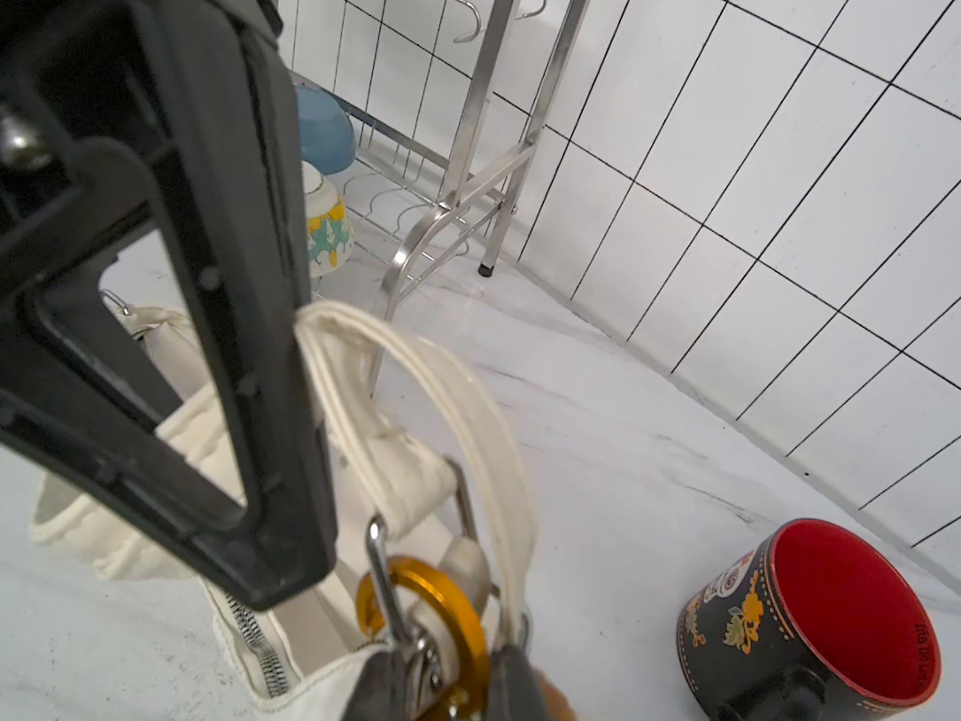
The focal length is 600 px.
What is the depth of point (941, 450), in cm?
50.2
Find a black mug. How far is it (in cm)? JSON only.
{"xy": [808, 653], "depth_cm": 32.6}
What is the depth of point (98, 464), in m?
0.093
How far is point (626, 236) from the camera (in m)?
0.613
